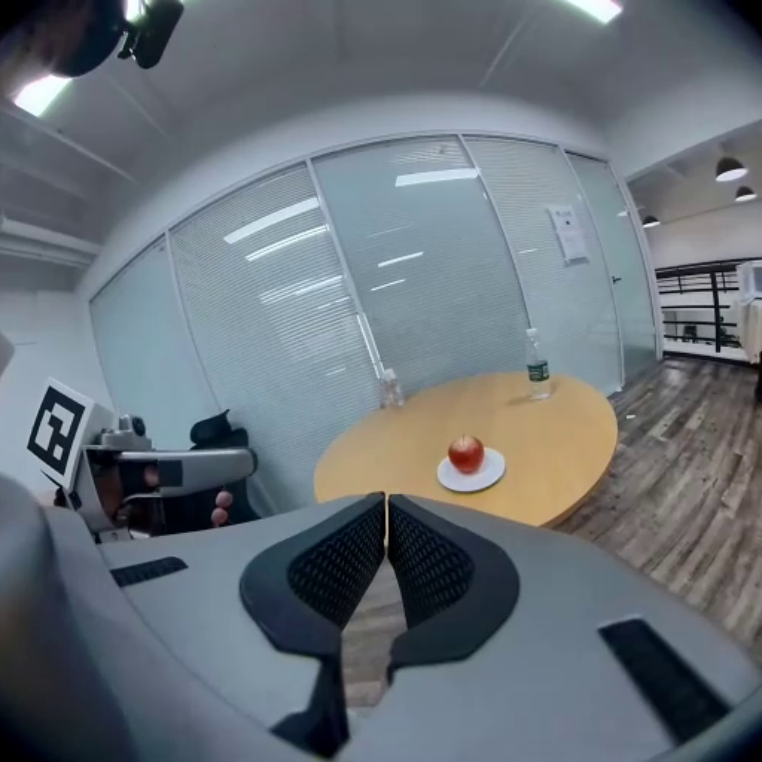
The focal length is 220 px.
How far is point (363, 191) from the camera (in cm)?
113.2
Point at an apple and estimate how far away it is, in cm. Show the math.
Pixel: (468, 454)
Opposite edges: (466, 435), (466, 474)
Apparent size = 474 - 435 = 39 px
Actual size ≈ 8.2 cm
Depth = focal length * actual size / apparent size = 220 * 8.2 / 39 = 46.3 cm
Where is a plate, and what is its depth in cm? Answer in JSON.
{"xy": [488, 478], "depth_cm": 41.6}
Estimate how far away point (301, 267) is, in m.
1.18
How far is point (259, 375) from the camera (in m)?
1.24
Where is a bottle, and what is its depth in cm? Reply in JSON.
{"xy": [538, 368], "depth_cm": 62.0}
